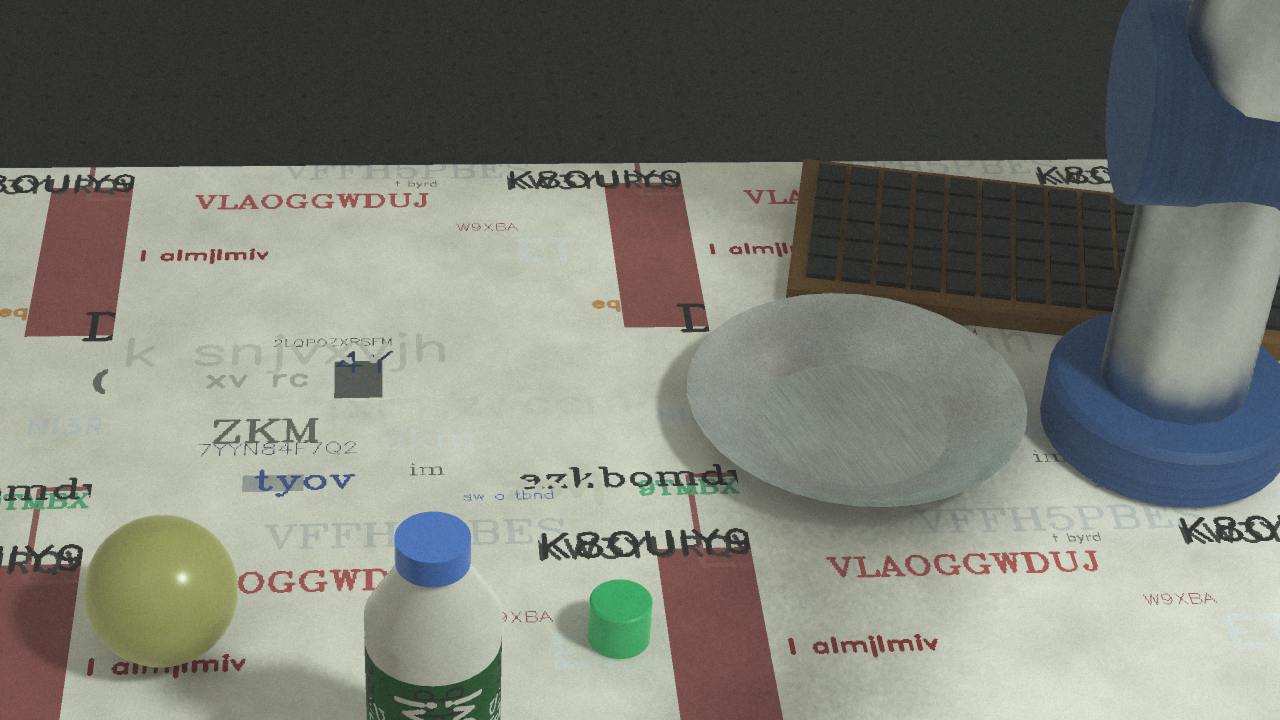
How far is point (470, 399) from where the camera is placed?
1203mm

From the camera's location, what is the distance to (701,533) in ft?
3.71

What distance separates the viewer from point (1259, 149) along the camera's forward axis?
1050 mm

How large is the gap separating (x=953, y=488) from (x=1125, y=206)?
11.34 inches

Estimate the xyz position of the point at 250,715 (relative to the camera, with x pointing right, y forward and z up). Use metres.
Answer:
(-0.169, 1.023, -0.155)

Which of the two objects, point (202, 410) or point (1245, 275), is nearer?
point (1245, 275)

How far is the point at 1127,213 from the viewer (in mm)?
1341

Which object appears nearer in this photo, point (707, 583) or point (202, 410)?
point (707, 583)

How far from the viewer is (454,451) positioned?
3.839 feet

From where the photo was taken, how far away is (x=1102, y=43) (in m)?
3.34

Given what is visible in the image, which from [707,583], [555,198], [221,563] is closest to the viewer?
[221,563]

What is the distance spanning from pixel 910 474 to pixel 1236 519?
161 mm

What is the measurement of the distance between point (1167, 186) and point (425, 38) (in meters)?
2.29

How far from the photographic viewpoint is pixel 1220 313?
3.670ft

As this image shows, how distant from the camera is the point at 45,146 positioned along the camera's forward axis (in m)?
3.00

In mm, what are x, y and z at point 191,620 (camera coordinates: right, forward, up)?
(-192, 1008, -112)

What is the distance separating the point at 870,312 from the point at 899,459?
4.08 inches
